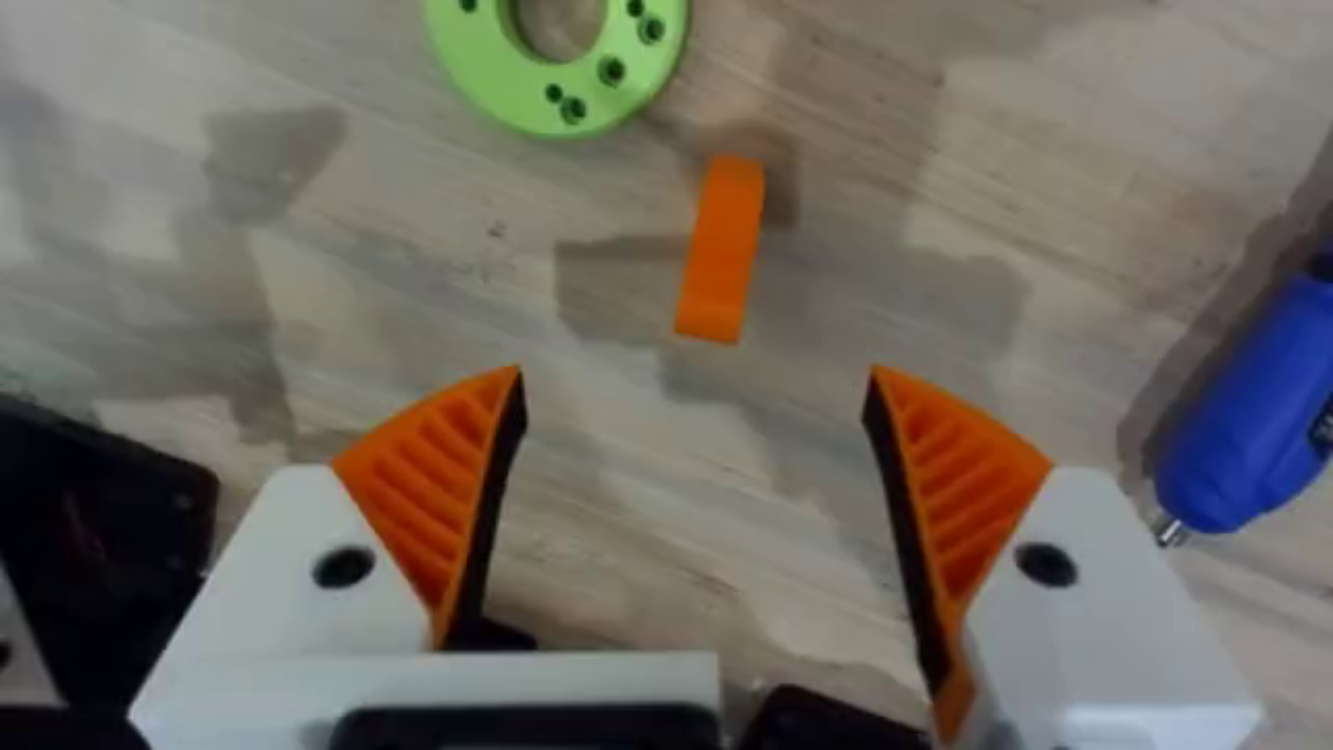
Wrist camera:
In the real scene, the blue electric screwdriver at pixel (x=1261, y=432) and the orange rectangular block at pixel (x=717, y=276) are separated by 209 mm, point to point.
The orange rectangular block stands 88 mm high.
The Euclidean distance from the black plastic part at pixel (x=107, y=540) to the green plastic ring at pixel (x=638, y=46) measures 363 mm.
